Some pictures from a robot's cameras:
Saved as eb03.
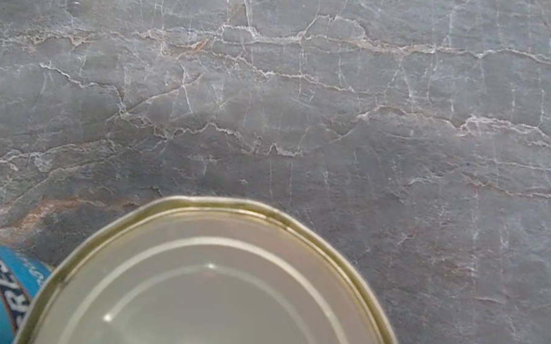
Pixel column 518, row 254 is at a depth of nineteen centimetres.
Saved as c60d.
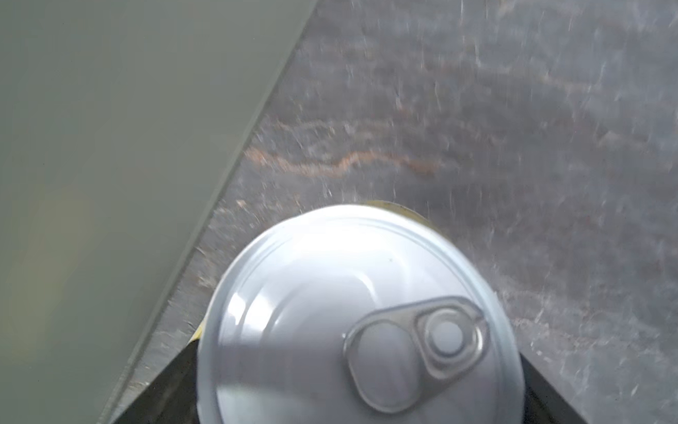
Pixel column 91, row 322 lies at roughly twenty-one centimetres from the camera.
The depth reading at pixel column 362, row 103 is twenty-nine centimetres.
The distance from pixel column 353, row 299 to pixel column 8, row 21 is thirteen centimetres.
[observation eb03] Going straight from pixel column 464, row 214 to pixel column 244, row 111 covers eleven centimetres.
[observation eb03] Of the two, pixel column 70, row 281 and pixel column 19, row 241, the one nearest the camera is pixel column 70, row 281.
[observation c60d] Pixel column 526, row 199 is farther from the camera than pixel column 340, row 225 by nineteen centimetres.
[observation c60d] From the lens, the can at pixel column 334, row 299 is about eight centimetres away.
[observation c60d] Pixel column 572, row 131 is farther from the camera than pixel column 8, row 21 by seventeen centimetres.
